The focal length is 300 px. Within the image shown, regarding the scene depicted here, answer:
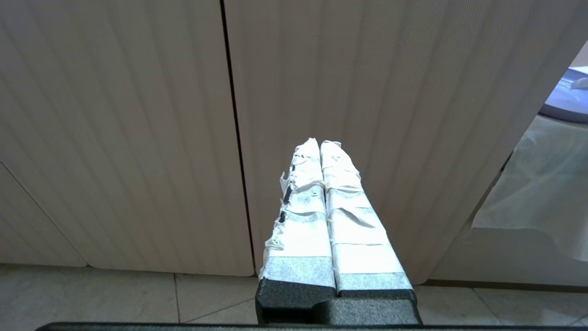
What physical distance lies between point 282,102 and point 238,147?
0.104 m

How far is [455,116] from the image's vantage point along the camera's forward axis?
0.409 m

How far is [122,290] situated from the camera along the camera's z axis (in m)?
0.782

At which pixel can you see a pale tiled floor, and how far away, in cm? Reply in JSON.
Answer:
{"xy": [137, 299], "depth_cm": 76.7}

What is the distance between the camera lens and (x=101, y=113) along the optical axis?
1.378 ft

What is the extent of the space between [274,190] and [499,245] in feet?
1.645

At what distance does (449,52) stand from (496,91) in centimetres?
9.3

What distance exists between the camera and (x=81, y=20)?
1.105 ft

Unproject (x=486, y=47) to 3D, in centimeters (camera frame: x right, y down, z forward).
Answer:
(22.3, -14.2, 34.4)

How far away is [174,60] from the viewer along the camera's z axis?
0.365m

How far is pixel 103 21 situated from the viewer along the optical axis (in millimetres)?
336

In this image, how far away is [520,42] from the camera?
1.111ft

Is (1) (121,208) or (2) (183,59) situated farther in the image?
(1) (121,208)

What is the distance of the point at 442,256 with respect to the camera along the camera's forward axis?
65.1 centimetres

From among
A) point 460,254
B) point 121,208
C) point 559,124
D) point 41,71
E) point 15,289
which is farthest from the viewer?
point 15,289

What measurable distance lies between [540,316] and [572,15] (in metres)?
0.746

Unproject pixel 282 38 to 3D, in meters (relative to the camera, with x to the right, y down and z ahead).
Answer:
(-0.013, -0.152, 0.344)

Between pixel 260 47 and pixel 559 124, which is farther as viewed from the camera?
pixel 559 124
